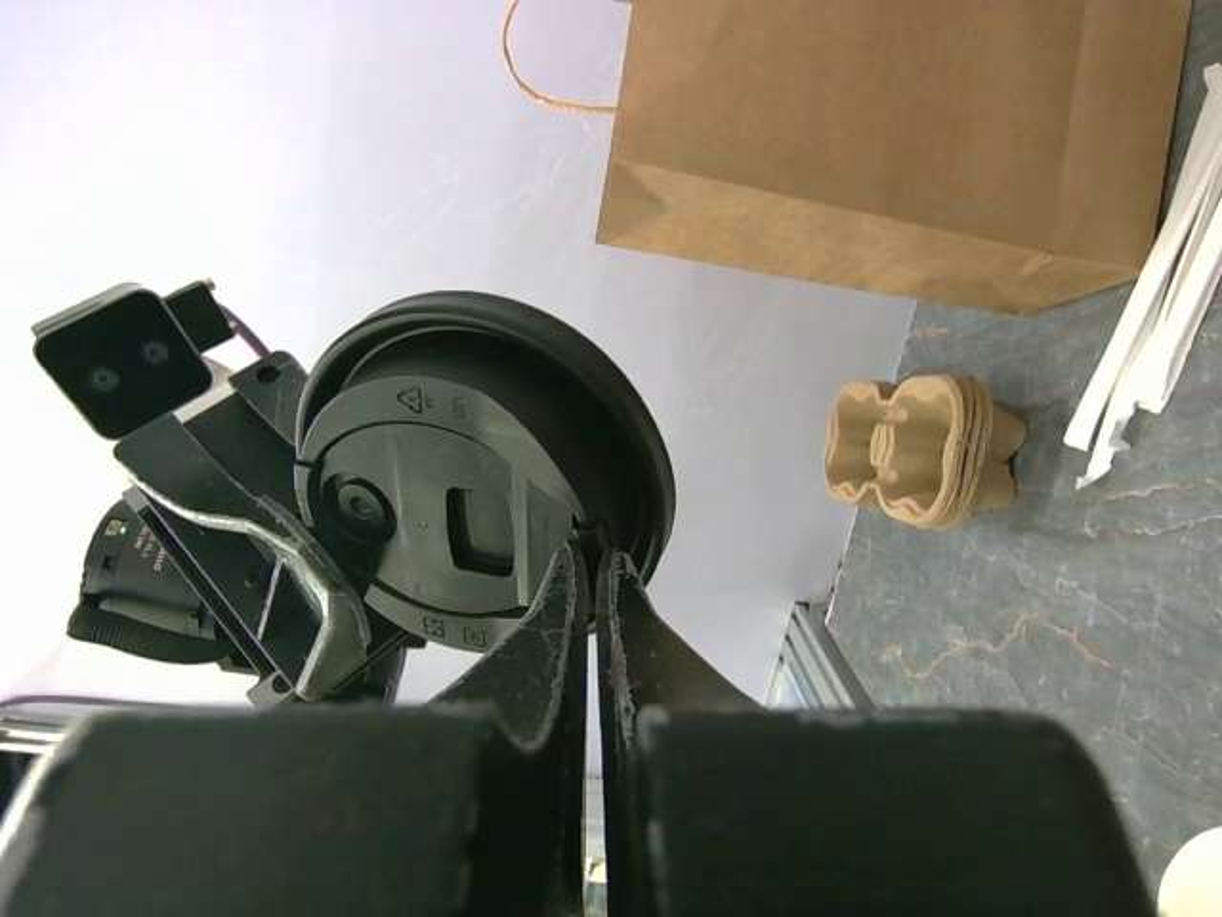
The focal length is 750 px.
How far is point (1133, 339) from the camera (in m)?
0.416
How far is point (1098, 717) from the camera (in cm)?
41.0
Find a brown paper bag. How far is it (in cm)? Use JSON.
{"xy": [951, 151], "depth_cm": 39.9}
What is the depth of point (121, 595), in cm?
29.5
